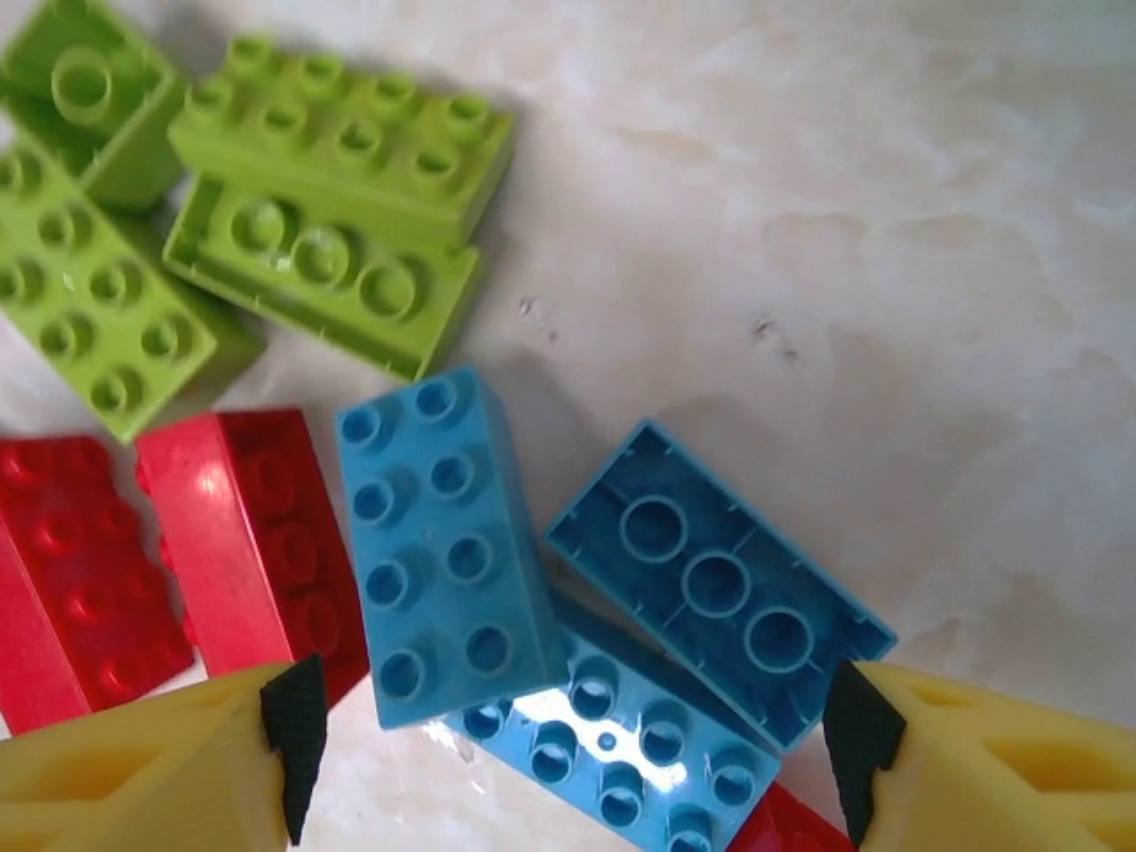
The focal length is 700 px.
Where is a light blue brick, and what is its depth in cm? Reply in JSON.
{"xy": [446, 542], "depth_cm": 12.9}
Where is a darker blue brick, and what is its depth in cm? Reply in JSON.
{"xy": [719, 588], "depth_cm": 13.9}
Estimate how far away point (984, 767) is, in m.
0.063
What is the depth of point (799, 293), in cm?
15.1
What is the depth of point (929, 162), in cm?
14.7
